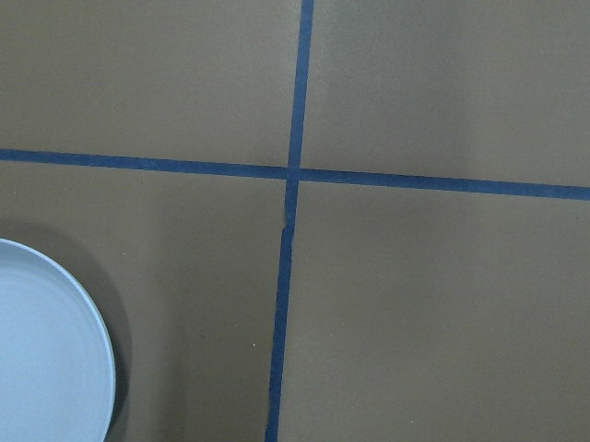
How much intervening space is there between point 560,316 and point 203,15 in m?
0.380

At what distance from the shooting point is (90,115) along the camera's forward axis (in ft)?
1.202

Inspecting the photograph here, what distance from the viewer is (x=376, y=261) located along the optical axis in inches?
13.54

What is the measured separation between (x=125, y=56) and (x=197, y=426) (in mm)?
318

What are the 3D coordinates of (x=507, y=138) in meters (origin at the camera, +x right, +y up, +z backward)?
(0.169, 0.065, -0.340)

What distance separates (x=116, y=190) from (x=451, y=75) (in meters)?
0.293

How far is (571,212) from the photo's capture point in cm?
33.4

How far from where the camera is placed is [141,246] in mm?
359

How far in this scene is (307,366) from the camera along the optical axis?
345 mm

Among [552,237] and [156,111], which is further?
[156,111]

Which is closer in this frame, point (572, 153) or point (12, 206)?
point (572, 153)

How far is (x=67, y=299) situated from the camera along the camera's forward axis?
353 mm

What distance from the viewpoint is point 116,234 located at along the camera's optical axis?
361 millimetres

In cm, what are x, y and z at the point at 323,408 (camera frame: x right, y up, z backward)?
(2.2, -15.2, -34.2)

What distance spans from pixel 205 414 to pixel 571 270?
31.4 cm

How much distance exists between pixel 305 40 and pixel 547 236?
0.250m

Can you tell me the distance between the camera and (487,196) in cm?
33.9

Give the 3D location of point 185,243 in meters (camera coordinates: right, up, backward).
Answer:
(-0.092, -0.020, -0.356)

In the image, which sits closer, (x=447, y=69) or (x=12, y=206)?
(x=447, y=69)

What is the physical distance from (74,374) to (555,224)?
0.408 meters

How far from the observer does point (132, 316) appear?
0.357 m
